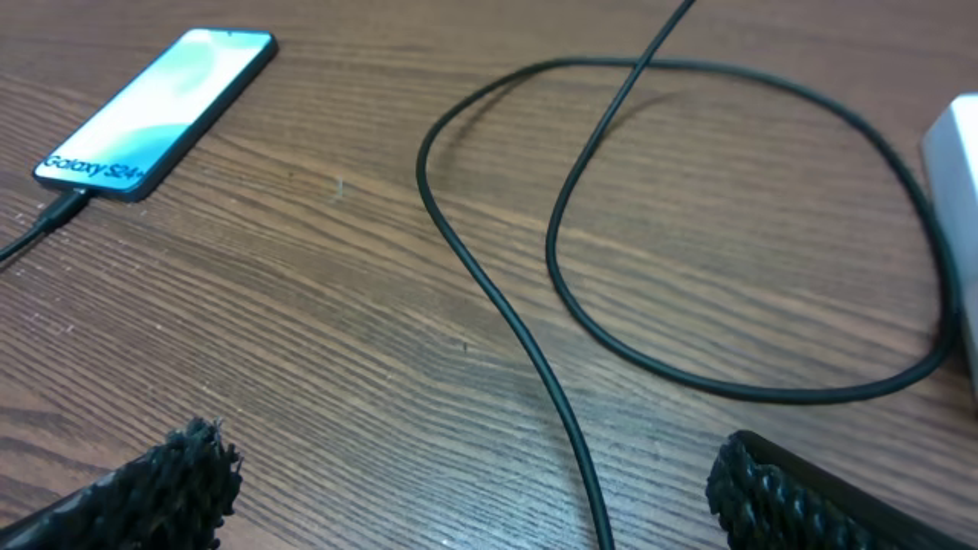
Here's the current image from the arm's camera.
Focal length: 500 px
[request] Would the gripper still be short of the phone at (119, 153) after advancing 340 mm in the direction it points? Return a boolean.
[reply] False
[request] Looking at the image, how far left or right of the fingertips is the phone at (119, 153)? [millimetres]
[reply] Best guess: 214 mm to the left.
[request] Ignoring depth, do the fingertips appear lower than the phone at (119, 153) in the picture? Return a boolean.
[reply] True.
